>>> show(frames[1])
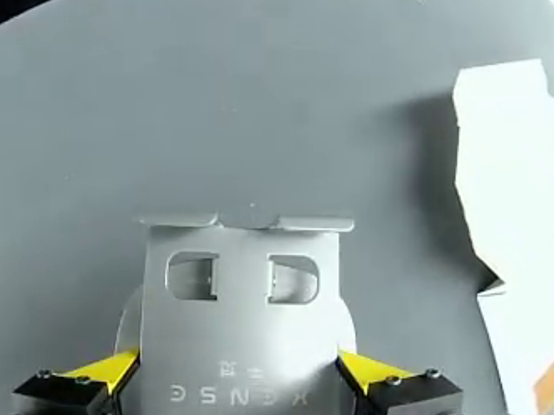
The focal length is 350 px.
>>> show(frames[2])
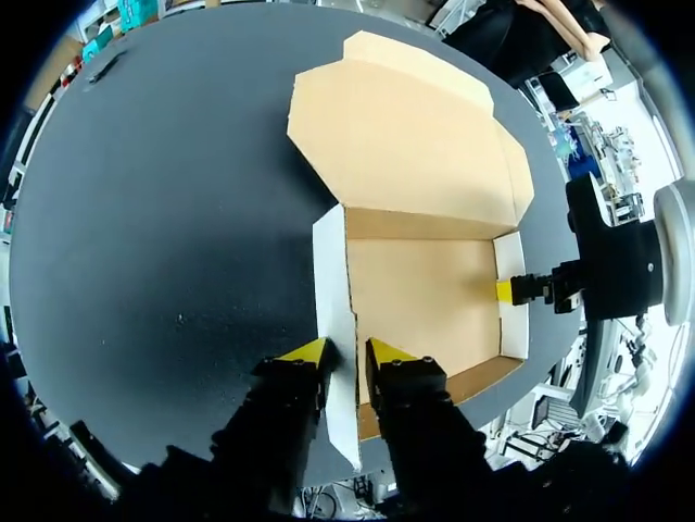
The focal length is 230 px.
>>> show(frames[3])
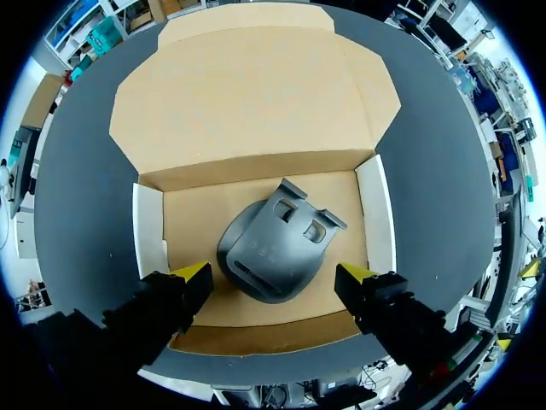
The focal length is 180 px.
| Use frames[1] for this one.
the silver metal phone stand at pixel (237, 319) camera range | 9 centimetres |
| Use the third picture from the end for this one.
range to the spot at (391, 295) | 26 centimetres |
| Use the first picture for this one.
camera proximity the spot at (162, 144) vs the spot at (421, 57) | the spot at (162, 144) |
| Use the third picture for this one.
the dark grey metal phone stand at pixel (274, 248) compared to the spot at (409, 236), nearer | the dark grey metal phone stand at pixel (274, 248) |
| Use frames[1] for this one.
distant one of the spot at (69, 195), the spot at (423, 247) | the spot at (423, 247) |
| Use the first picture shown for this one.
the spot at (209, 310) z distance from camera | 9 centimetres |
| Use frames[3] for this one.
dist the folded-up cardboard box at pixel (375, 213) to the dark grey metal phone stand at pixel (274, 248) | 9 centimetres |
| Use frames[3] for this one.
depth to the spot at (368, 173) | 13 centimetres |
